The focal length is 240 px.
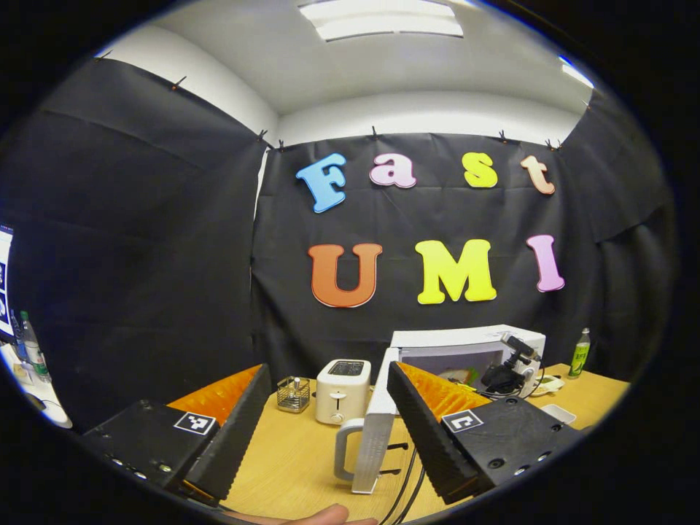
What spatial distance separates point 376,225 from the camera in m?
0.994

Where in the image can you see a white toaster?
[343, 390]

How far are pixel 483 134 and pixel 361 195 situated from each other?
3.218 feet

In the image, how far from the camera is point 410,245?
37.56 inches

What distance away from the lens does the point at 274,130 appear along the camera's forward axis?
1.867 metres

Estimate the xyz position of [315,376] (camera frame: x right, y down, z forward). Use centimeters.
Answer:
(-13.8, 54.5, 86.4)

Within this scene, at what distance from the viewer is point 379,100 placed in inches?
69.62

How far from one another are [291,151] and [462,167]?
0.920 metres

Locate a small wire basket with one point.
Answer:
(293,394)

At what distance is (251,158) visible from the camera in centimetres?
100.1

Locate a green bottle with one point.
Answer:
(580,354)

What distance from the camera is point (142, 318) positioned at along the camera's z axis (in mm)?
483

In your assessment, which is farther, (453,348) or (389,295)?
(389,295)

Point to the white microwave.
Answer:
(467, 339)

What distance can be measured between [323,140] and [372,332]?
1.143 meters

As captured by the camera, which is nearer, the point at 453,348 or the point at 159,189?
the point at 453,348

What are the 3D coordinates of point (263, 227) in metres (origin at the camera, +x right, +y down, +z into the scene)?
(-0.393, -0.182, 1.002)

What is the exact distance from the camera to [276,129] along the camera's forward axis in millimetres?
1886

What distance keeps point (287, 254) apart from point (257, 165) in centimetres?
57.2

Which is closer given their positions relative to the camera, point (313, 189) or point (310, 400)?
point (310, 400)

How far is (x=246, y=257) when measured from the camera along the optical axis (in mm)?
930
